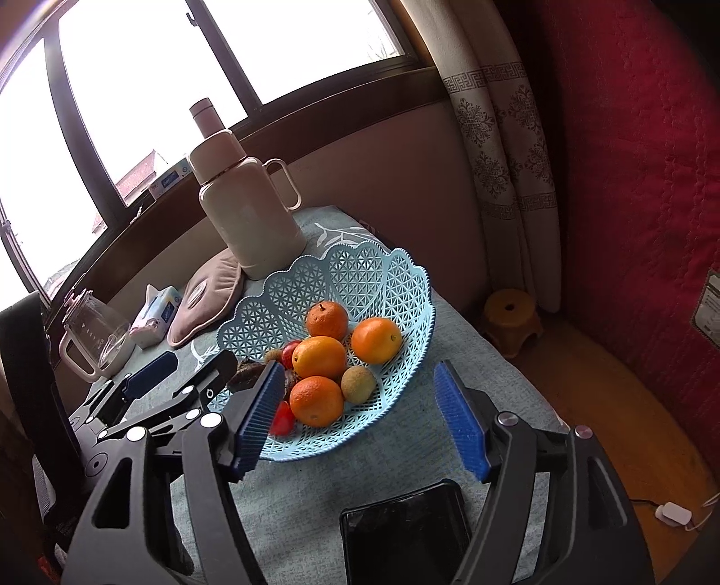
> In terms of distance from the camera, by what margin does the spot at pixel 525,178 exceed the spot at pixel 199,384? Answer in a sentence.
Relative to the spot at pixel 199,384, the spot at pixel 525,178 is further back by 50.4 cm.
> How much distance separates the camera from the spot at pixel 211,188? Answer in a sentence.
The distance between the lens and the spot at pixel 211,188 is 35.2 cm.
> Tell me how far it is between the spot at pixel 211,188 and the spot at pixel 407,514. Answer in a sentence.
The Euclidean distance from the spot at pixel 211,188 to the spot at pixel 407,514 measures 44.2 cm.
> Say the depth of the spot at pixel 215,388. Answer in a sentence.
The range from the camera to the spot at pixel 215,388 is 13.9 cm.
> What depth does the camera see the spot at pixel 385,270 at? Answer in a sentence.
In camera coordinates, the spot at pixel 385,270 has a depth of 25.4 cm.
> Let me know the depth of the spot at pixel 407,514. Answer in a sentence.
The depth of the spot at pixel 407,514 is 11.6 cm.
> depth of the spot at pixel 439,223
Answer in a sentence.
From where the picture was taken, the spot at pixel 439,223 is about 83.4 cm away.
